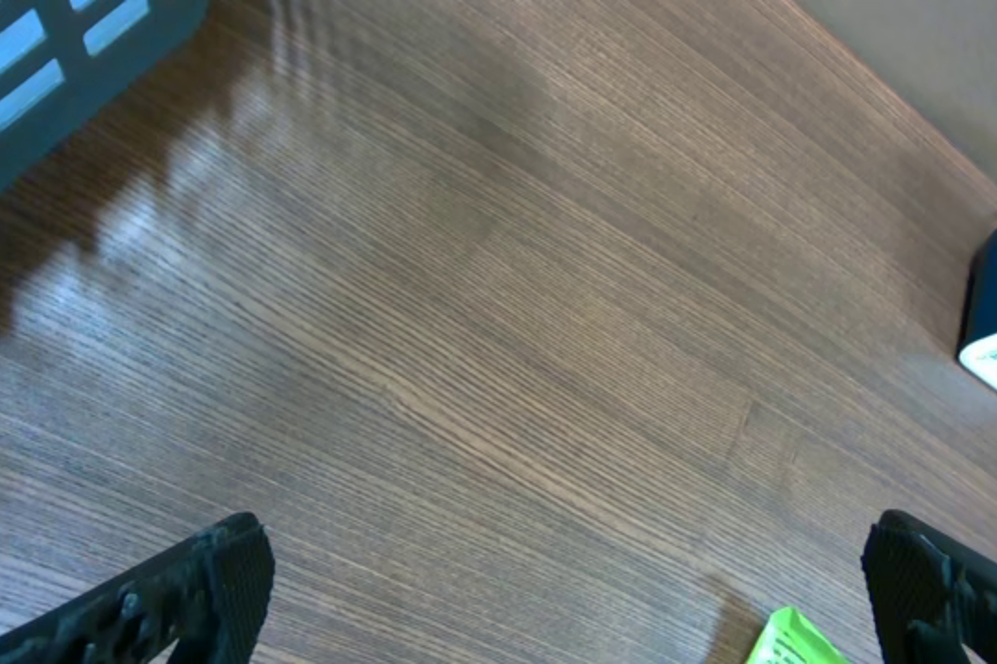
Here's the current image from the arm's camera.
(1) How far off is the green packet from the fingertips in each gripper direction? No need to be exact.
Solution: right 10 cm, down 17 cm, forward 11 cm
